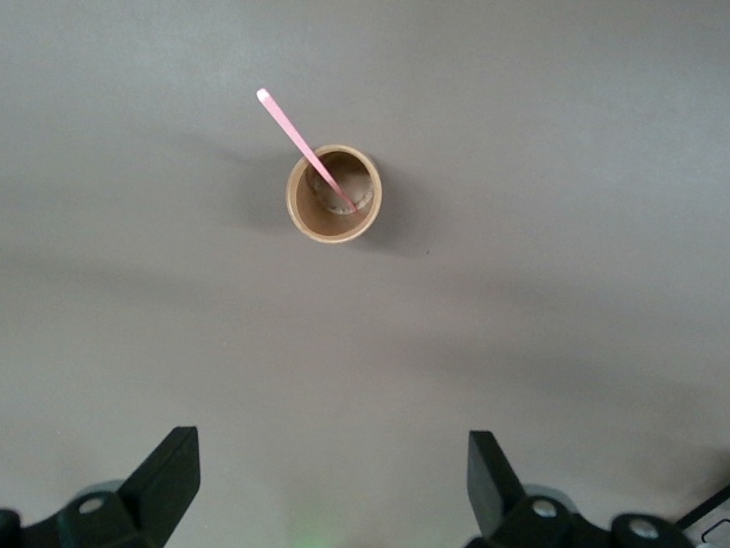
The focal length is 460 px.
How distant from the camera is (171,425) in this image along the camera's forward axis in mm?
599

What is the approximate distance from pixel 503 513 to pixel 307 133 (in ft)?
1.455

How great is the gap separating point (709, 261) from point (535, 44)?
316 mm

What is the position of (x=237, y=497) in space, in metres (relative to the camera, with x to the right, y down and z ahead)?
(-0.175, 0.307, 0.628)

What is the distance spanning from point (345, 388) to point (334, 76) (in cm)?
36.3

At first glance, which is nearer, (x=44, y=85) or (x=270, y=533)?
(x=44, y=85)

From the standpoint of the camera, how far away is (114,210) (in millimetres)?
521

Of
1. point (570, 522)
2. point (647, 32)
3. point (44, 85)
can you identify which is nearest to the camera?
point (570, 522)

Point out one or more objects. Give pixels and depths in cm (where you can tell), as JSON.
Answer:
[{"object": "tan cup", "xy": [332, 195]}, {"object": "chopstick", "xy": [303, 145], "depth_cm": 34.8}]

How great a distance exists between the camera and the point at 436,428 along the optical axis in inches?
23.18

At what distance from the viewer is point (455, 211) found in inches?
20.09

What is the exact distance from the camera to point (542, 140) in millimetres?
486

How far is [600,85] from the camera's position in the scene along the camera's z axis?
0.469m

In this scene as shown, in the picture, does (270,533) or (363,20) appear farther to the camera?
(270,533)

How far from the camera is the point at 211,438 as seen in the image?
0.603 meters

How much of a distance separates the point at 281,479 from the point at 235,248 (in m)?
0.322

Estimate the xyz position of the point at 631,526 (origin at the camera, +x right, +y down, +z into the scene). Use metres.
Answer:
(0.057, 0.054, 0.096)

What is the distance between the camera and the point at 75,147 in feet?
1.649
